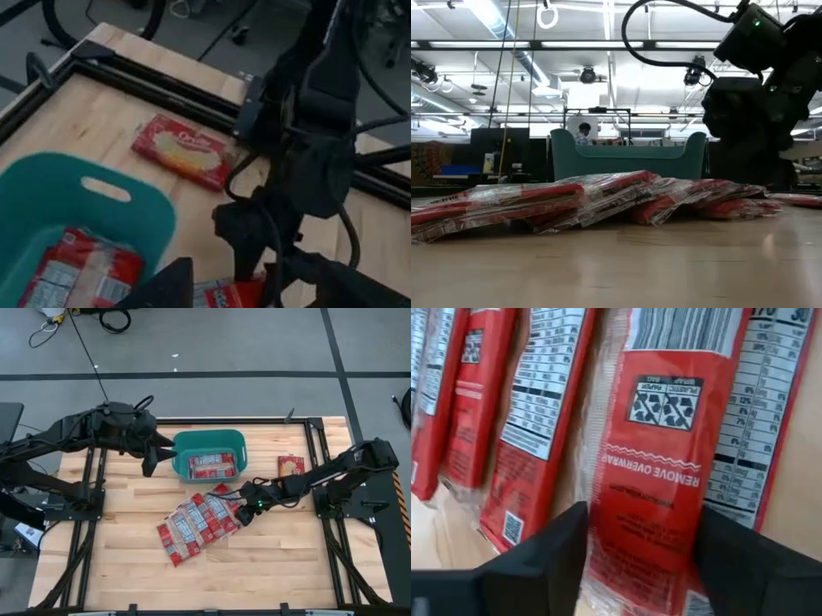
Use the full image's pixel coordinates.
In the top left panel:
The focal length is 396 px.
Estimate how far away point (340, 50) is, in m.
0.416
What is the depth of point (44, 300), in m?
0.399
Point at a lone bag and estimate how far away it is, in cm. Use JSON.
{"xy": [186, 150], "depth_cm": 65.2}
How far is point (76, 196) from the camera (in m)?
0.479
